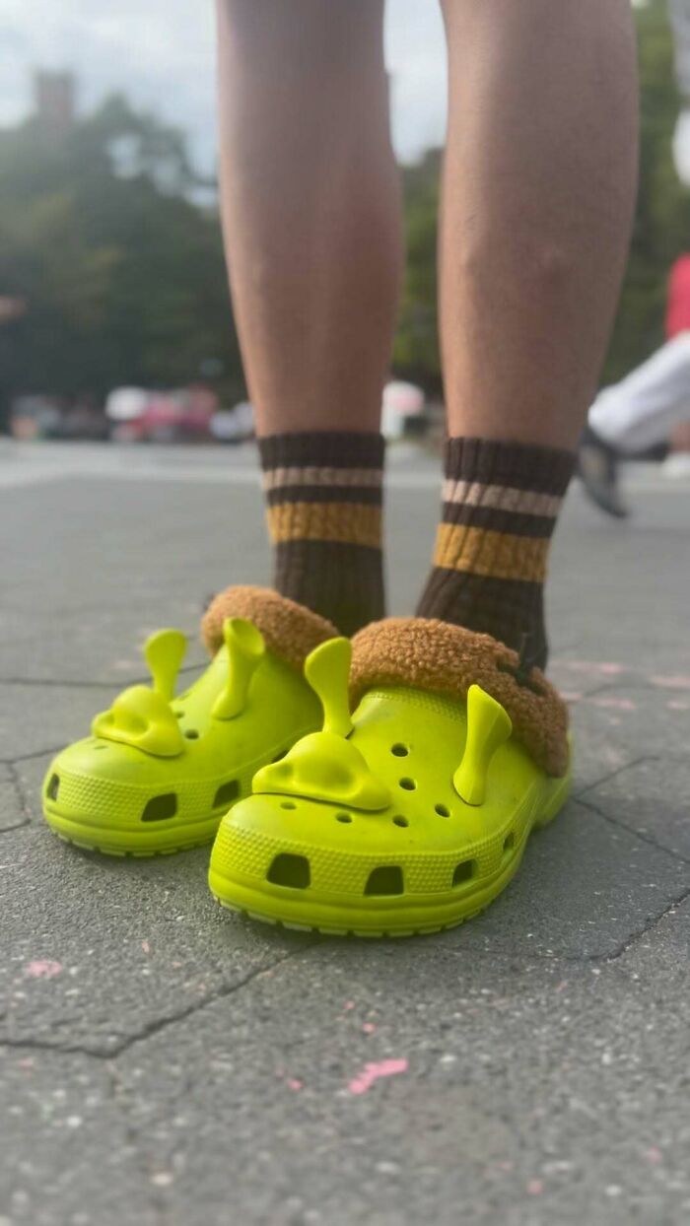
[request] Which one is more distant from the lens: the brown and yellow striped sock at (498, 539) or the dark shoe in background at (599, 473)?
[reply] The dark shoe in background.
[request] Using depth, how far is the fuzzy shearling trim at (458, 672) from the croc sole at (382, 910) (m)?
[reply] 0.145 m.
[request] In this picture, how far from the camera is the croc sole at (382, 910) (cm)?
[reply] 87.3 cm.
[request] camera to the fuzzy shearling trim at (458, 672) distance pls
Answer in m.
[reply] 0.958 m.
